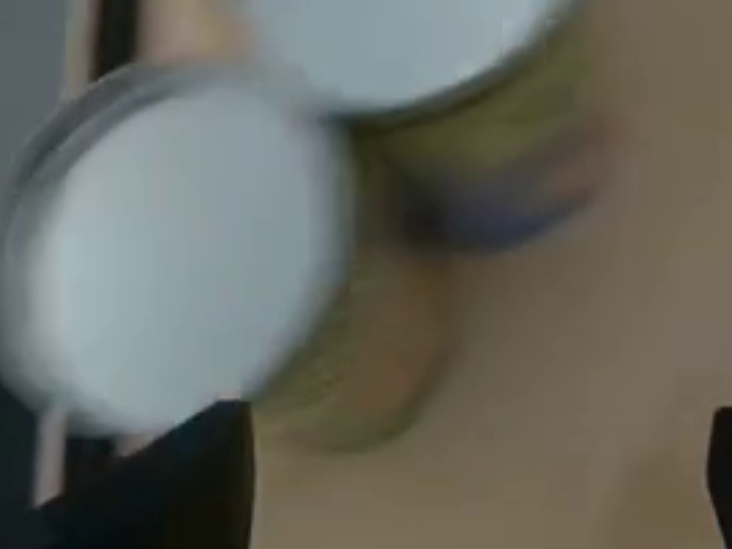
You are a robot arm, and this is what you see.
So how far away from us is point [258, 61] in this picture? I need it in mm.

Roughly 160 mm.

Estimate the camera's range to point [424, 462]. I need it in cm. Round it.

About 23 cm from the camera.

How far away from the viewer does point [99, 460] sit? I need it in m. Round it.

Around 0.40 m.

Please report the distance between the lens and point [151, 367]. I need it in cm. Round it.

15 cm from the camera.

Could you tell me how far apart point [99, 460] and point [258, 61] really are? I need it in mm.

292 mm or so.

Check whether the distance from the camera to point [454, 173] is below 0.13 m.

No.

